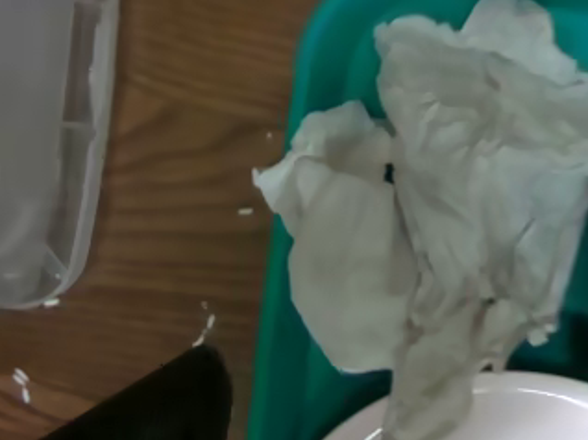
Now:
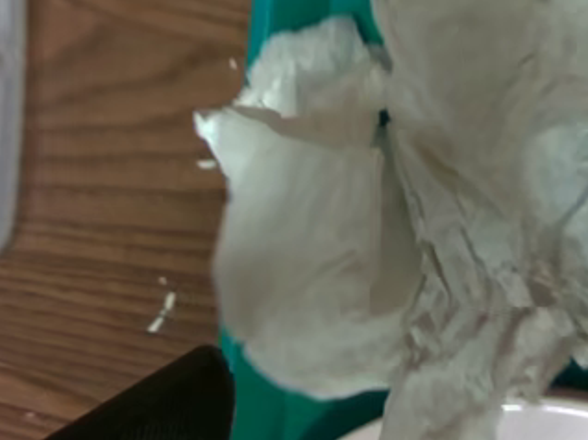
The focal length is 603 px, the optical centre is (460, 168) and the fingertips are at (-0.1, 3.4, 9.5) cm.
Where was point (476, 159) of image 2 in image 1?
[454, 193]
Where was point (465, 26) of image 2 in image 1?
[444, 105]
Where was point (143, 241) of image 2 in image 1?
[190, 274]
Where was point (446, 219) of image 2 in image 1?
[435, 232]
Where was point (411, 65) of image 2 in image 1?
[409, 131]
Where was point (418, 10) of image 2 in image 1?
[412, 95]
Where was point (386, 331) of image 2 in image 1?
[392, 314]
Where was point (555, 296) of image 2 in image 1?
[510, 294]
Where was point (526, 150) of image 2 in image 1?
[487, 189]
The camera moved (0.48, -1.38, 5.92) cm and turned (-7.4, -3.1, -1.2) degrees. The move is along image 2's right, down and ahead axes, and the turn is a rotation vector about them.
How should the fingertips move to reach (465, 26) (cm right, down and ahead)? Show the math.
Same point in image 1: (444, 105)
Lens distortion: small
Corrected for the turn = (444, 105) rotated by (7.4, 3.1, 1.2) degrees = (479, 25)
Disparity in x = 479 - 465 = 14 px
Pixels from centre = 479 - 460 = 19 px
Depth = (focal length × move right - pixels from centre × move ahead) / disparity = (603 × 0.48 - 19 × 5.92) / 14 = (289.44 - 112.48) / 14 = 176.96 / 14 = 12.6 cm
Right of the camera = (x - centre x) × depth / focal length = (465 - 460) × 12.6 / 603 = 0.1 cm
Down from the camera = (y - centre y) × depth / focal length = (26 - 168) × 12.6 / 603 = -3.0 cm
Offset = (right, down, depth) - fingertips = (0.1, -3.0, 12.6) - (-0.1, 3.4, 9.5) = (0.2, -6.4, 3.1) cm
Would the fingertips close on that exact spot? no
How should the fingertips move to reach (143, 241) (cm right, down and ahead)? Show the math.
Same point in image 1: (190, 274)
Lens distortion: small
Corrected for the turn = (190, 274) rotated by (7.4, 3.1, 1.2) degrees = (230, 188)
Disparity in x = 230 - 143 = 87 px
Pixels from centre = 230 - 460 = -230 px
Depth = (focal length × move right - pixels from centre × move ahead) / disparity = (603 × 0.48 - (-230) × 5.92) / 87 = (289.44 - (-1361.6)) / 87 = 1651.04 / 87 = 19.0 cm
Right of the camera = (x - centre x) × depth / focal length = (143 - 460) × 19.0 / 603 = -10.0 cm
Down from the camera = (y - centre y) × depth / focal length = (241 - 168) × 19.0 / 603 = 2.3 cm
Offset = (right, down, depth) - fingertips = (-10.0, 2.3, 19.0) - (-0.1, 3.4, 9.5) = (-9.9, -1.1, 9.5) cm
Would the fingertips close on that exact spot? no
